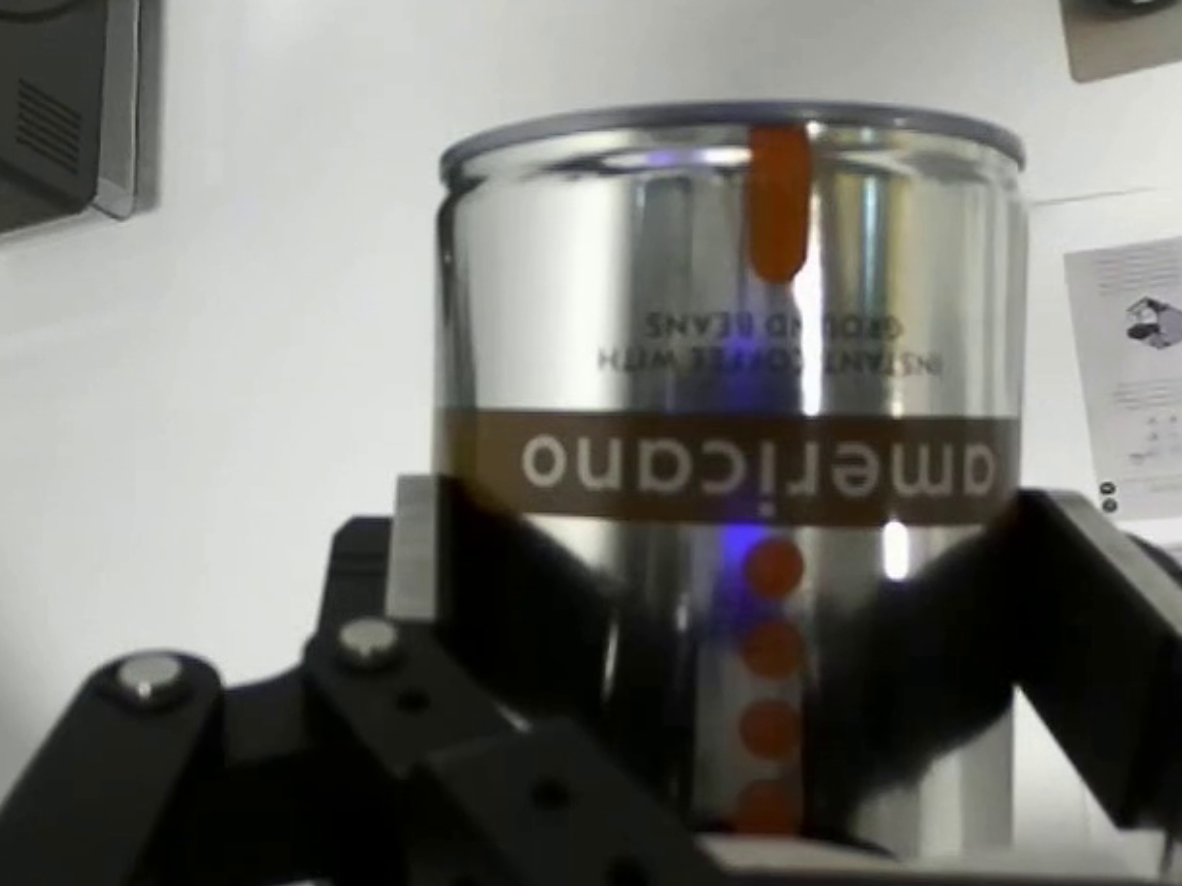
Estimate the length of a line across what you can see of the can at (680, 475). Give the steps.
Physical size ≈ 6.6 cm
Endpoints: (437, 471), (1017, 481)
Apparent size = √((1017 − 437)² + (481 − 471)²) = 580 px
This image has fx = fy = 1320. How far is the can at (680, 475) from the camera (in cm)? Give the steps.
Distance from the camera = focal length × physical size / apparent size = 1320 × 6.6 / 580 = 15.0 cm
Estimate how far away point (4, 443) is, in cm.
81.8
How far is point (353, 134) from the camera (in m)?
0.74
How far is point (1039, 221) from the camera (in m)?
0.56
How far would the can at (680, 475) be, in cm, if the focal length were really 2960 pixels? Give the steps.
Distance from the camera = focal length × physical size / apparent size = 2960 × 6.6 / 580 = 33.7 cm
